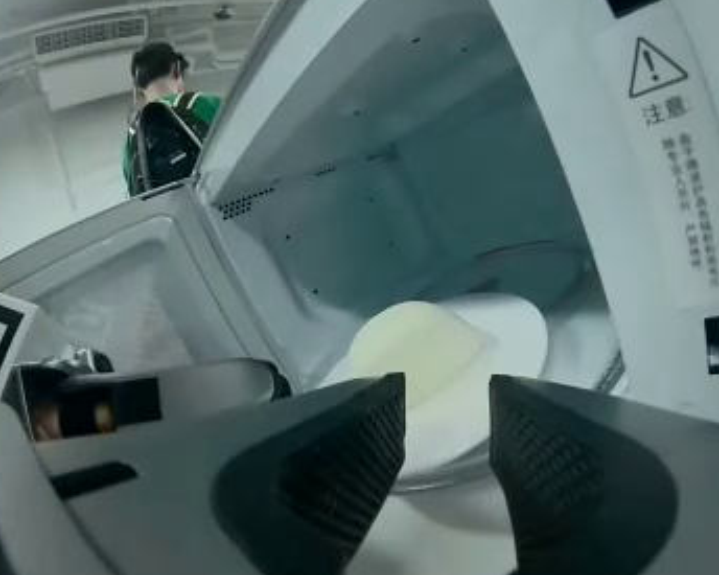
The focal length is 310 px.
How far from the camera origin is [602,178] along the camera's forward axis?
0.192ft

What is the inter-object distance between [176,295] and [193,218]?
0.068 metres

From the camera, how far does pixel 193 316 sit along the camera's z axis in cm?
27.8

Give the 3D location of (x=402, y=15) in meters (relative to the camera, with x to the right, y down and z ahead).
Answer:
(0.011, -0.101, 0.091)

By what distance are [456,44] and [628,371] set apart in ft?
0.762

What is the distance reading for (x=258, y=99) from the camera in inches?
5.74

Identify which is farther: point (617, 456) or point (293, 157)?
point (293, 157)

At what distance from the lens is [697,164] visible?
0.040 metres

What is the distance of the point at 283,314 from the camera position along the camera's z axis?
31.0cm

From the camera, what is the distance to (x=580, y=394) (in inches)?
3.13

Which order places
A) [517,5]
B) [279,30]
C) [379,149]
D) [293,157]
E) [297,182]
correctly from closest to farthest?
[517,5], [279,30], [293,157], [297,182], [379,149]

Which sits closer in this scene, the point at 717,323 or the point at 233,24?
the point at 717,323

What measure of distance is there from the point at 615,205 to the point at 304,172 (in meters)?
0.311

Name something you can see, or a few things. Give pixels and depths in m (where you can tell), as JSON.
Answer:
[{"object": "warning label", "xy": [663, 74], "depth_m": 0.036}, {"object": "white plate", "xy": [521, 327]}]

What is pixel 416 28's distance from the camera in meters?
0.106

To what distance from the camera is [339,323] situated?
1.142 feet

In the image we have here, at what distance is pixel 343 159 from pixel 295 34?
0.251 metres

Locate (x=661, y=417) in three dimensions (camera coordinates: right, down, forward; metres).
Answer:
(0.071, 0.037, 0.055)
